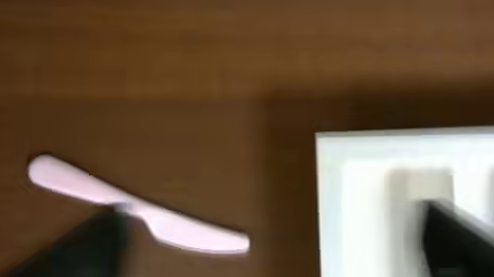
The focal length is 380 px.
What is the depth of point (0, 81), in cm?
29.5
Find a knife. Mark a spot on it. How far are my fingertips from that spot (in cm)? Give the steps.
Where the fingertips would meet: at (271, 221), depth ≈ 9.5 cm
Knife: at (135, 209), depth ≈ 28.8 cm
Forward = object depth − fingertip depth = 28.8 − 9.5 = 19.3 cm
Right of the fingertips ≈ -10.7 cm
Down from the fingertips ≈ 6.0 cm
Distance = √(forward² + right² + down²) = √(19.3² + (-10.7)² + 6.0²) = 22.9 cm
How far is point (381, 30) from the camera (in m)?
0.311
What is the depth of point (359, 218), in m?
0.293
